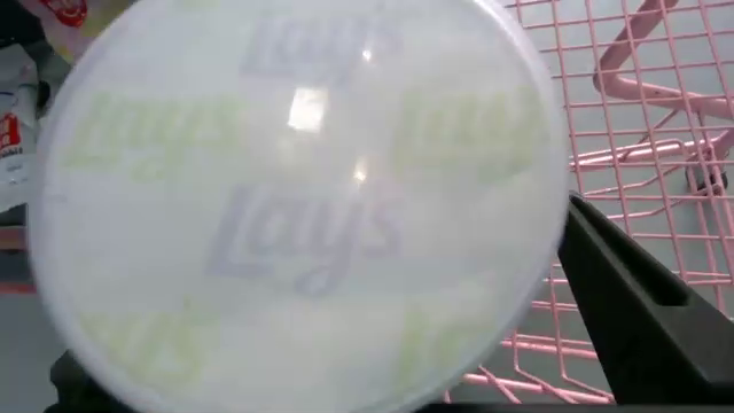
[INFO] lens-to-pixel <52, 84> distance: 20 in.
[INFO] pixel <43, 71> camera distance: 20 in.
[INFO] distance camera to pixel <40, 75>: 20 in.
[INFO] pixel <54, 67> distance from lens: 21 in.
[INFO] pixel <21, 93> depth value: 19 in.
